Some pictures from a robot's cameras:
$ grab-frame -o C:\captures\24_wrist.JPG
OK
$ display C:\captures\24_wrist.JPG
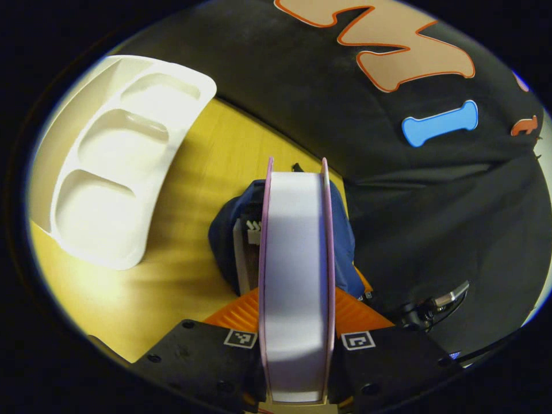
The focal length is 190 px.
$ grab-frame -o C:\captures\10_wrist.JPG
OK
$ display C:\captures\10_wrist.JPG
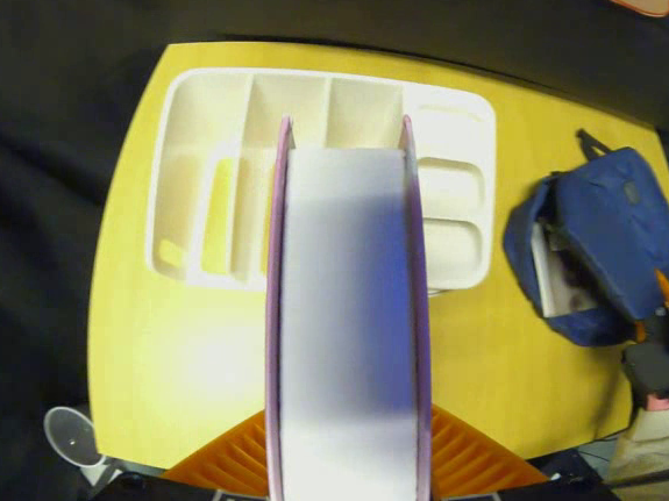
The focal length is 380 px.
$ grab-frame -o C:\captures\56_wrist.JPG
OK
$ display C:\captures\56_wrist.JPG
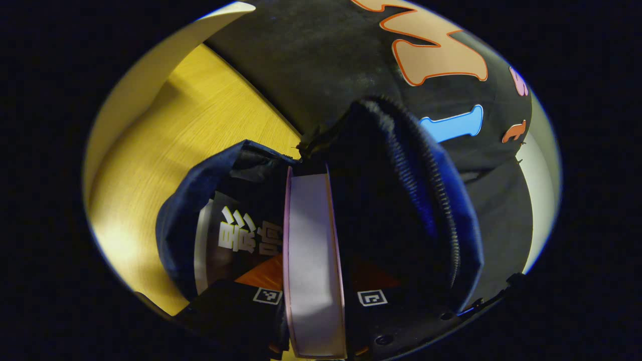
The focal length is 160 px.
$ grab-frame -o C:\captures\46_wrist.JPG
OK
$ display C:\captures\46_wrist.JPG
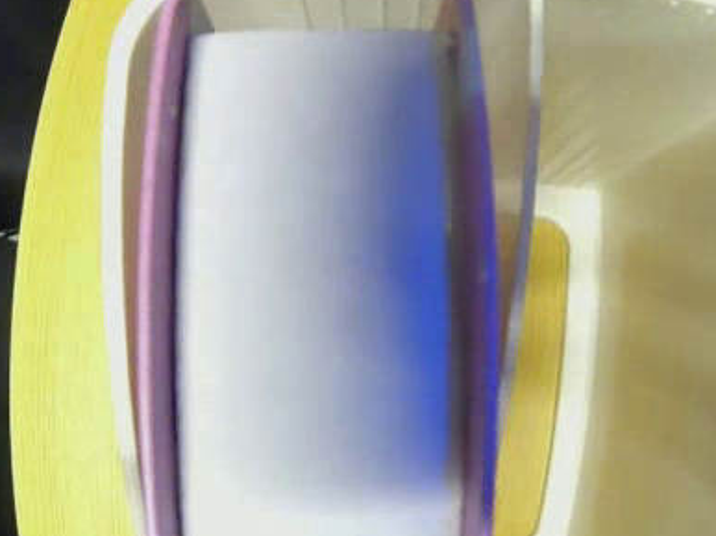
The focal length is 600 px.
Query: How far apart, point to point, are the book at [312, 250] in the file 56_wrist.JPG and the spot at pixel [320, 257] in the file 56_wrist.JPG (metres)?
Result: 0.006m.
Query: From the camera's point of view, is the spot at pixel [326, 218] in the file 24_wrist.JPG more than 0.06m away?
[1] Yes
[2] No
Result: [1]
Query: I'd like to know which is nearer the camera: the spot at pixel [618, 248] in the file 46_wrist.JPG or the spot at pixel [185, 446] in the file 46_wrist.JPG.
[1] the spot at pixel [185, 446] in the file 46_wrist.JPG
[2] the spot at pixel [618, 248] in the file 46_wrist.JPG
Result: [1]
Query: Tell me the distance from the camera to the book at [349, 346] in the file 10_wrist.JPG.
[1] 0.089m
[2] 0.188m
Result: [1]
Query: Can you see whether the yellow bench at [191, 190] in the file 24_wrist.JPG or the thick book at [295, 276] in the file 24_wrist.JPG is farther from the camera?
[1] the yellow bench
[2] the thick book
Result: [1]
